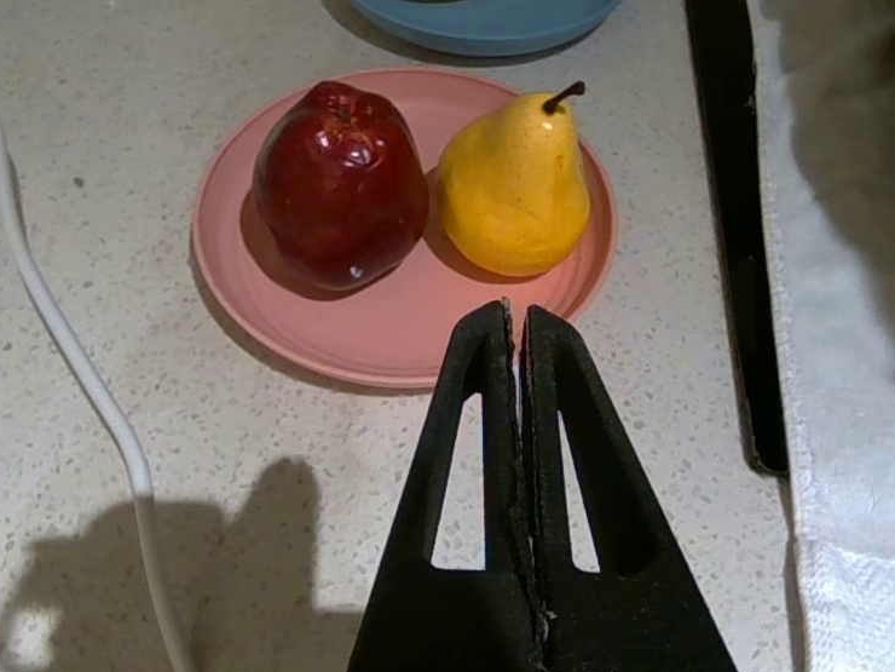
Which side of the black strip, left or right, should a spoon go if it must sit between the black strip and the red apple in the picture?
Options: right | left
left
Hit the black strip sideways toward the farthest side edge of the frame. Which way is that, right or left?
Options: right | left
left
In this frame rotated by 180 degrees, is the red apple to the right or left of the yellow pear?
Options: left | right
right
